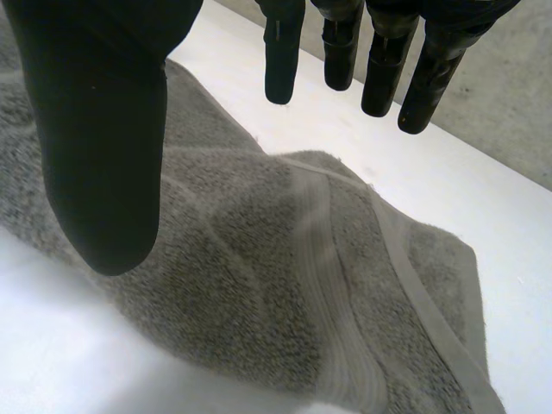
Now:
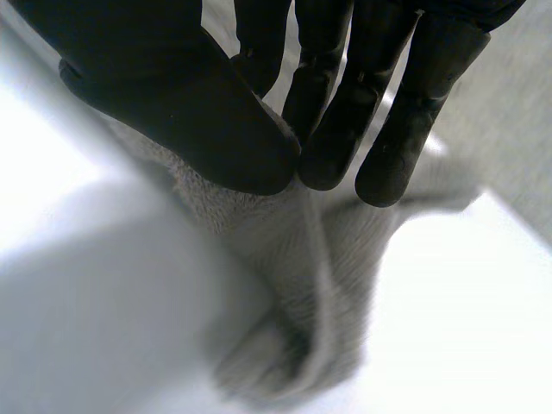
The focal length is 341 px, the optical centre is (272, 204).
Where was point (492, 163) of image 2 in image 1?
[518, 137]
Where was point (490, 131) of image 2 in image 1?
[509, 110]
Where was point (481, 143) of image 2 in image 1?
[504, 122]
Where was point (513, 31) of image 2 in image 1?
[508, 23]
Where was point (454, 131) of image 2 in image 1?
[477, 117]
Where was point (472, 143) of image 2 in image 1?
[495, 124]
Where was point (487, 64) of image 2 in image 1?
[492, 55]
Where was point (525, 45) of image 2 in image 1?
[522, 32]
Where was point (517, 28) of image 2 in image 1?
[511, 20]
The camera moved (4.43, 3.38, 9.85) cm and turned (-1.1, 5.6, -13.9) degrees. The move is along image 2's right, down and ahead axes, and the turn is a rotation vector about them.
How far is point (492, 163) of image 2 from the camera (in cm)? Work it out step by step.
Same point in image 1: (518, 137)
Lens distortion: small
With the camera's turn undone = (518, 137) rotated by (1.1, -5.6, 13.9) degrees = (480, 188)
Shift in y = 188 − 163 = 25 px
Pixels from centre = 188 − 204 = -16 px
Depth = (focal length × move down − pixels from centre × move ahead) ÷ shift = (341 × 3.38 − (-16) × 9.85) ÷ 25 = (1152.58 − (-157.6)) ÷ 25 = 1310.18 ÷ 25 = 52.4 cm
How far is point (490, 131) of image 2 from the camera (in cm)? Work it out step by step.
Same point in image 1: (509, 110)
Lens distortion: small
With the camera's turn undone = (509, 110) rotated by (1.1, -5.6, 13.9) degrees = (479, 162)
Shift in y = 162 − 131 = 31 px
Pixels from centre = 162 − 204 = -42 px
Depth = (focal length × move down − pixels from centre × move ahead) ÷ shift = (341 × 3.38 − (-42) × 9.85) ÷ 31 = (1152.58 − (-413.7)) ÷ 31 = 1566.28 ÷ 31 = 50.5 cm
